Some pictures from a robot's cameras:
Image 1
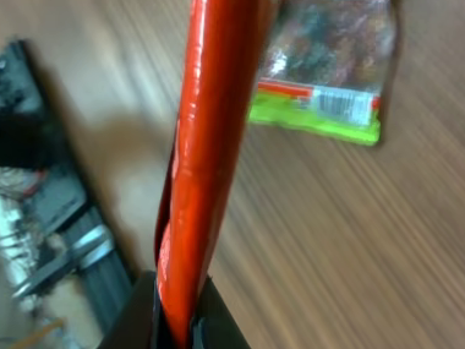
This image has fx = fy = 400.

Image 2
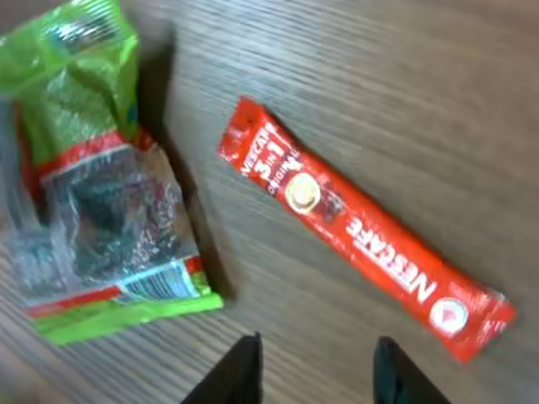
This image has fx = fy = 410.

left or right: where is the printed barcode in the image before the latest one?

right

